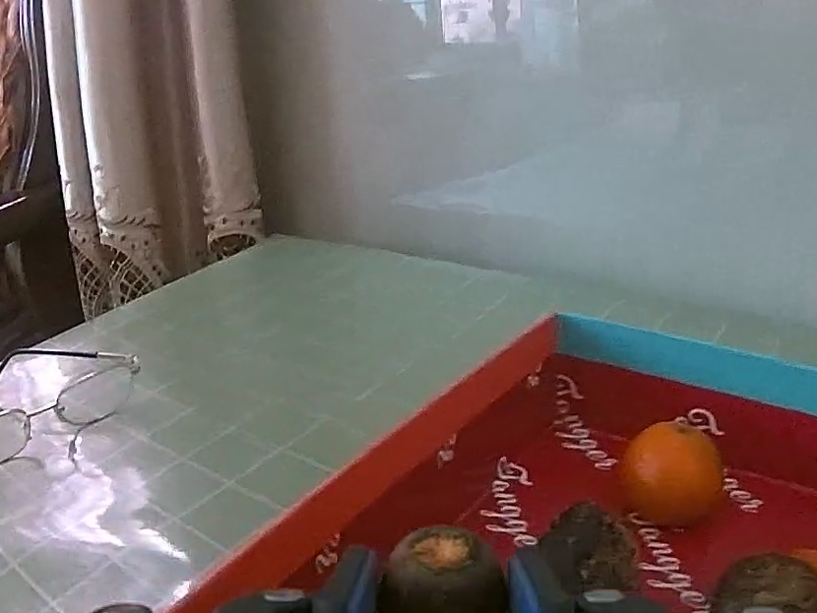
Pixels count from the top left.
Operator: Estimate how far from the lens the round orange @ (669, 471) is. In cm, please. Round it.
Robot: 27 centimetres
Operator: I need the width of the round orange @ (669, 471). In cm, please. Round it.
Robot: 4 centimetres
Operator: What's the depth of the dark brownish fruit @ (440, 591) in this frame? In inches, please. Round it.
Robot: 5 inches
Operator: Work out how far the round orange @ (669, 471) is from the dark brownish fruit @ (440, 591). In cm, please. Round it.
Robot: 17 centimetres
